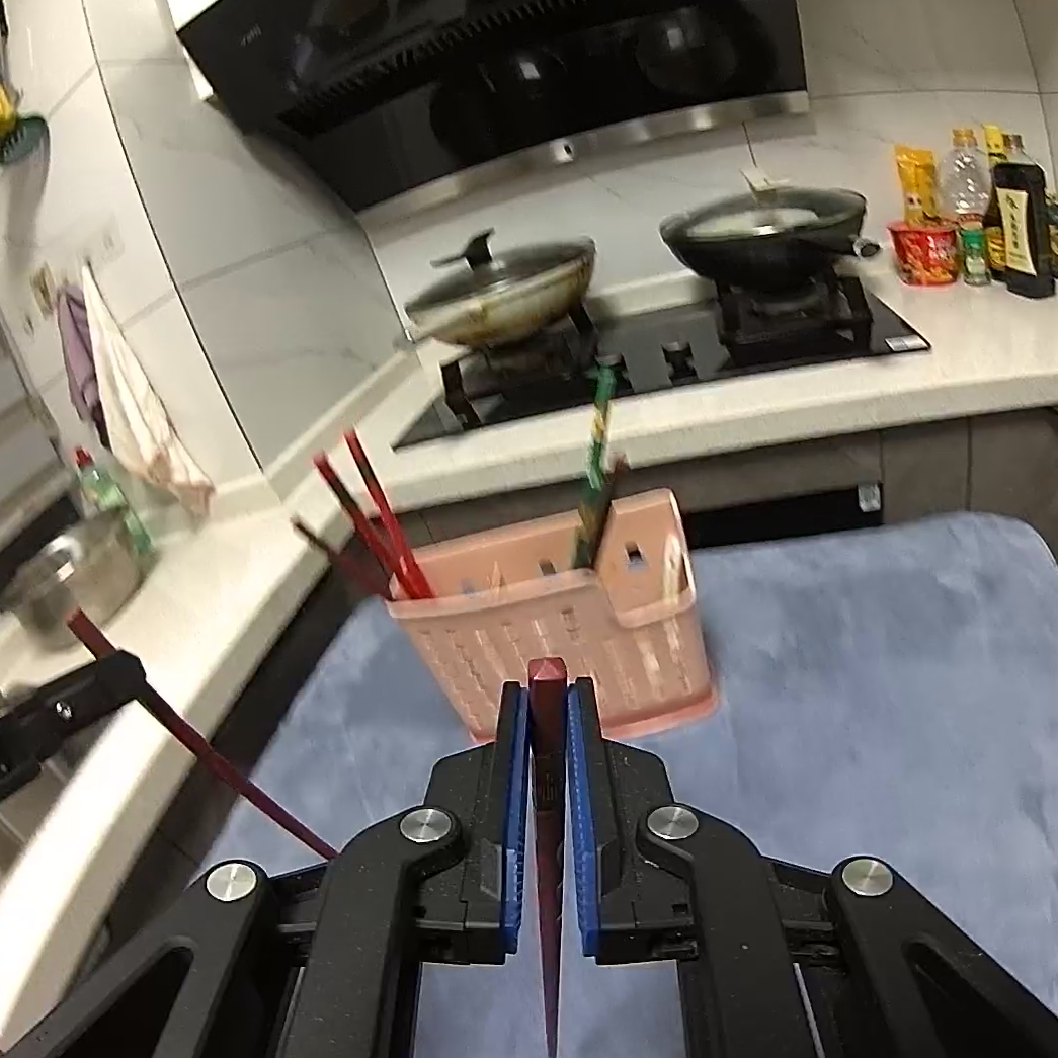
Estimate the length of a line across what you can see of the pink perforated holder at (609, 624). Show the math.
Actual span ≈ 17.8 cm
Edges: (427, 665), (695, 601)
Apparent span = √((695 - 427)² + (665 - 601)²) = 276 px
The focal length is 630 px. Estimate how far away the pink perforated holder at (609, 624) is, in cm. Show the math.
Distance from the camera = focal length · actual span / apparent span = 630 · 17.8 / 276 = 40.6 cm
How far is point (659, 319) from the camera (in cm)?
105.1
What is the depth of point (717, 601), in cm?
50.8
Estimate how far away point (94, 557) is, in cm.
70.9
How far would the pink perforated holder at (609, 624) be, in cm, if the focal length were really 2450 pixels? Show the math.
Distance from the camera = focal length · actual span / apparent span = 2450 · 17.8 / 276 = 158.0 cm
